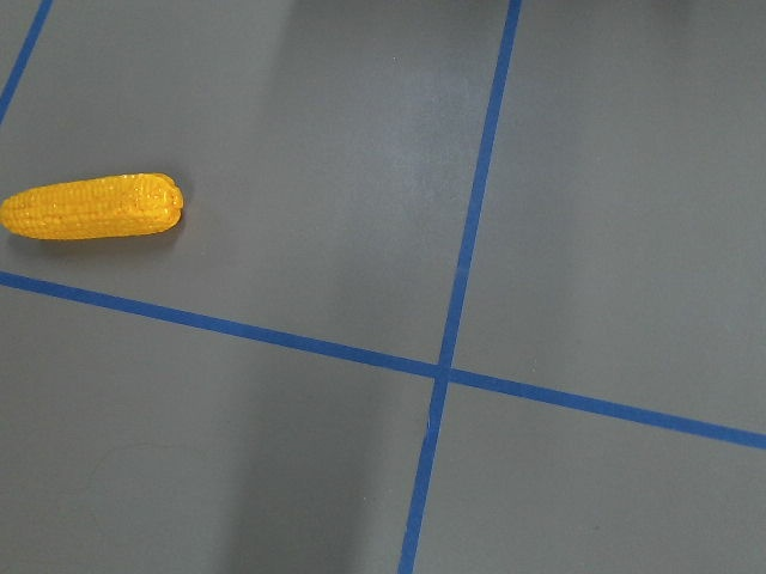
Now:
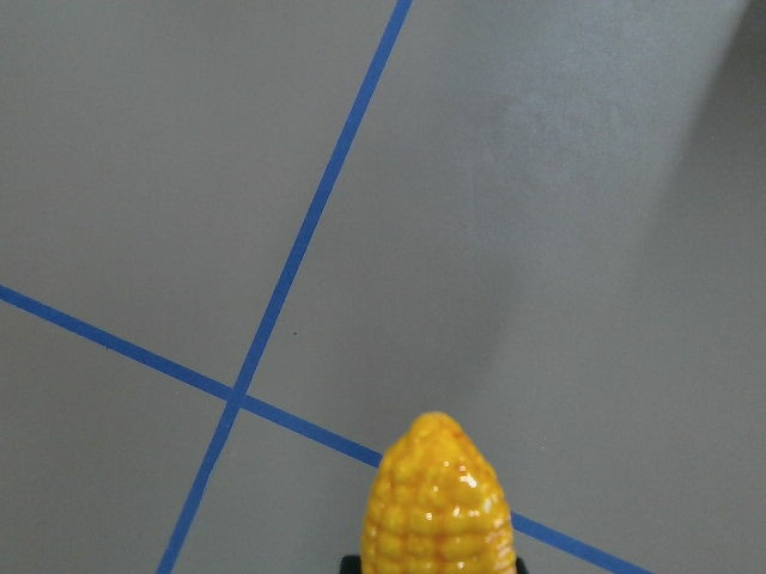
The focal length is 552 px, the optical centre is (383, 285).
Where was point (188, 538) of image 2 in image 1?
out of view
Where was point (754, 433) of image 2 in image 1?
[371, 210]
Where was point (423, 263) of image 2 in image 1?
[94, 128]
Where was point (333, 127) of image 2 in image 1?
[16, 40]
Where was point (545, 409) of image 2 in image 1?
[203, 223]
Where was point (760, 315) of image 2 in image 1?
[362, 122]
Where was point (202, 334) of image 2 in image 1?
out of view
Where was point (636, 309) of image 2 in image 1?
[267, 134]
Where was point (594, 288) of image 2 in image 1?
[233, 124]
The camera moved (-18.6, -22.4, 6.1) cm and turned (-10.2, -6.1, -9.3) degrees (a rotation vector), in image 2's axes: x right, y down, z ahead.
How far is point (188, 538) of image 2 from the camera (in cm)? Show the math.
Same point in image 1: out of view, so can't triangulate
Depth by eye: about 38.4 cm
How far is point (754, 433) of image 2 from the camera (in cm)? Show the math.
Same point in image 1: (371, 210)
Lens distortion: small
Corrected for the turn = (371, 210) rotated by (10.2, 6.1, 9.3) degrees = (452, 110)
Disparity in y = 110 - 433 = -323 px
Pixels from centre = 110 - 285 = -175 px
Depth = (focal length * move down - pixels from centre * move ahead) / disparity = (552 * (-22.4) - (-175) * 6.1) / (-323) = (-12364.8 - (-1067.5)) / (-323) = -11297.3 / (-323) = 35.0 cm
